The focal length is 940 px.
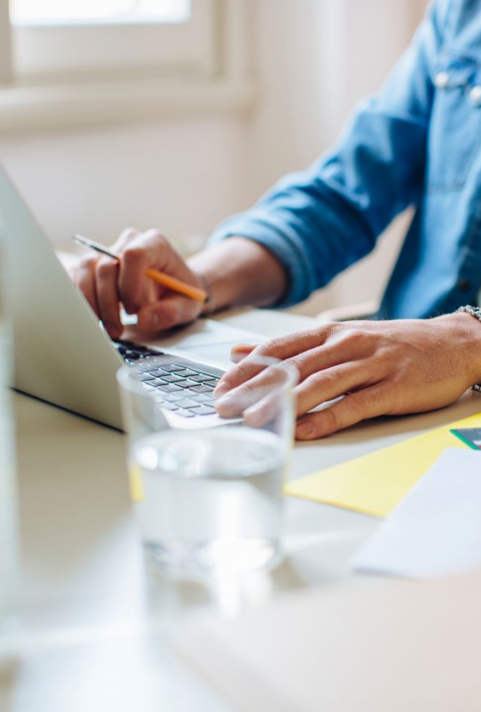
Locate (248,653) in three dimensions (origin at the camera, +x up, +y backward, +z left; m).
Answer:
(-0.20, -0.62, -0.01)

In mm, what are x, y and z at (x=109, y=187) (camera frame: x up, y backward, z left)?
(328, -1840, 255)

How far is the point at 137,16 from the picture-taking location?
1.88m

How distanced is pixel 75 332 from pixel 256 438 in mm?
216

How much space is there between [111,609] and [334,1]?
172cm

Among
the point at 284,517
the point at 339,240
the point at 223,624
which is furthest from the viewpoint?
the point at 339,240

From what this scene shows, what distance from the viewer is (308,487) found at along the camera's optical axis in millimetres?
579

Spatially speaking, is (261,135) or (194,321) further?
(261,135)

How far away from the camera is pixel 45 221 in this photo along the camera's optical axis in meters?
1.75

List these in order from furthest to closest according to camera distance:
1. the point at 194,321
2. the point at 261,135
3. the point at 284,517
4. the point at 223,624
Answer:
1. the point at 261,135
2. the point at 194,321
3. the point at 223,624
4. the point at 284,517

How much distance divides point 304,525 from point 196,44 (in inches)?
63.9

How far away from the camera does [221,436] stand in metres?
0.50

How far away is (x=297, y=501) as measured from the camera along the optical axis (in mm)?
562

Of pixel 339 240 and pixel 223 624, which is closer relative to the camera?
pixel 223 624

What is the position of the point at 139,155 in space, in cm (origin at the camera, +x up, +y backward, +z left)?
(40, -188, 20)

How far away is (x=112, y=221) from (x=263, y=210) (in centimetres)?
65

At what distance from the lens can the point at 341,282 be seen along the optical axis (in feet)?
6.82

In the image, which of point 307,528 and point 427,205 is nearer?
point 307,528

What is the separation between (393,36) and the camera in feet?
6.66

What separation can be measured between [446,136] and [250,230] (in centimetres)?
33

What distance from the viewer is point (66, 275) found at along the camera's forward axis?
64 cm

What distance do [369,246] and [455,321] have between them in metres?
0.56

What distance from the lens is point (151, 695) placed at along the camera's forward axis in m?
0.39
